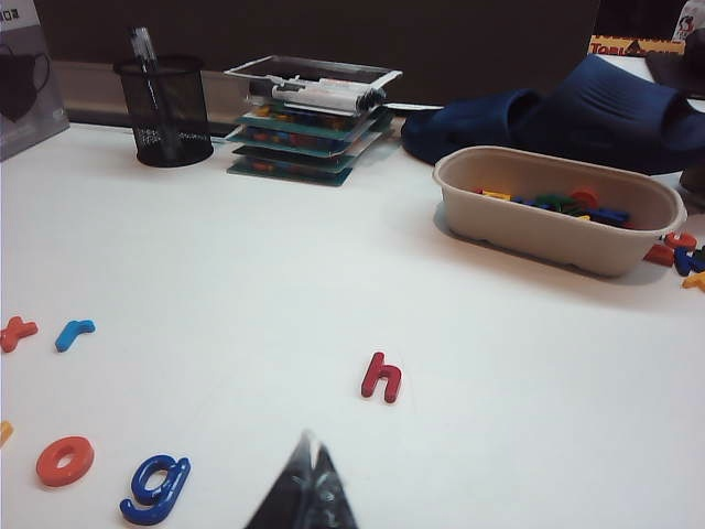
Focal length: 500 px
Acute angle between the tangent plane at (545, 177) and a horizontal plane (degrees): 76
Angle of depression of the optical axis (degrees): 34
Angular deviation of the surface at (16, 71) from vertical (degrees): 0
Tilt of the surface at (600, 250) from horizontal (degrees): 73
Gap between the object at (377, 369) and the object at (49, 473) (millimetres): 138
